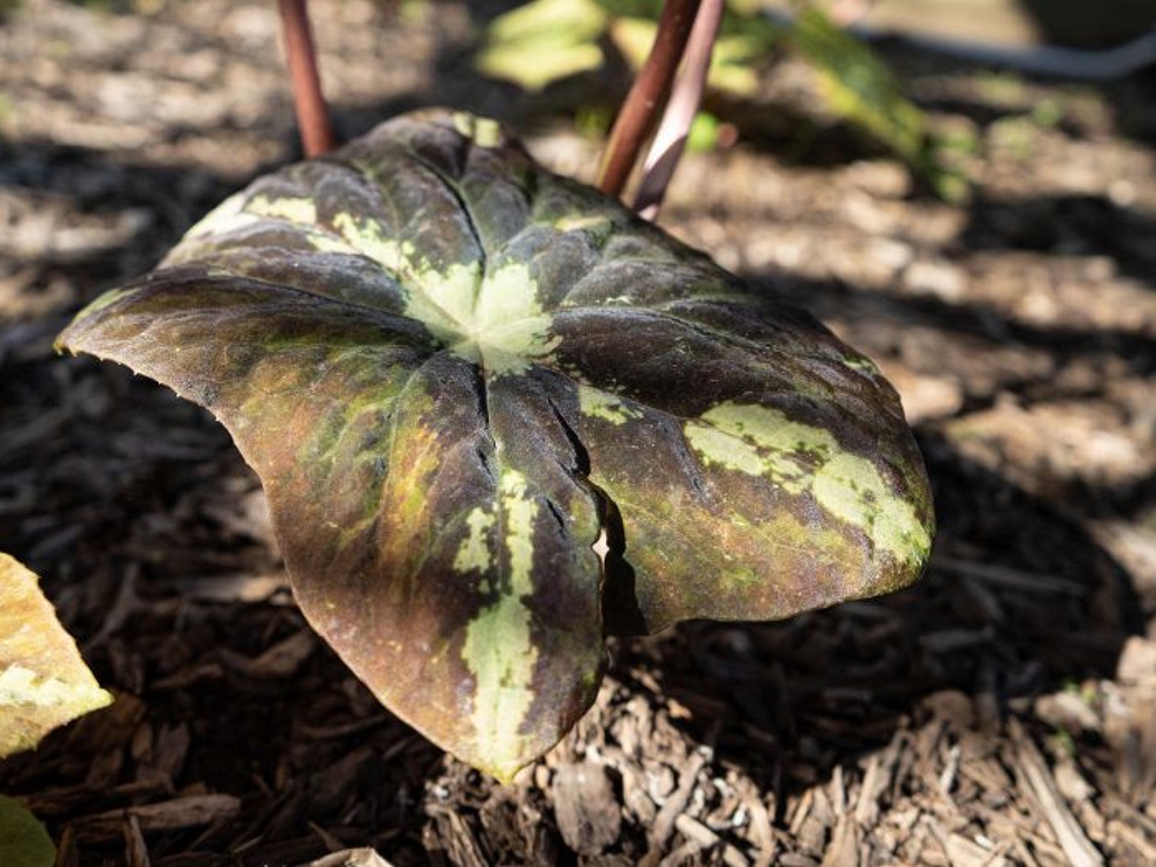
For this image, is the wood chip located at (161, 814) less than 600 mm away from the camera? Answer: Yes.
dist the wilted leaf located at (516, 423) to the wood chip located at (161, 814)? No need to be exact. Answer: It comes to 144 mm.
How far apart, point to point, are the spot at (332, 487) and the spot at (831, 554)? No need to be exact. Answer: About 105 mm apart.
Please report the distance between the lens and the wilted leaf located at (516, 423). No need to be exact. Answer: 300 mm or so.
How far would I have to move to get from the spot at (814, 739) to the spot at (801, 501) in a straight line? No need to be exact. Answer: Straight line: 131 mm.
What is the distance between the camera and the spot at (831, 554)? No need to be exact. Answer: It's about 293 mm away.
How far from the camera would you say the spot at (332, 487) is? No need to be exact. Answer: Approximately 288 mm.
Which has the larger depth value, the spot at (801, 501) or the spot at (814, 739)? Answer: The spot at (814, 739) is further away.
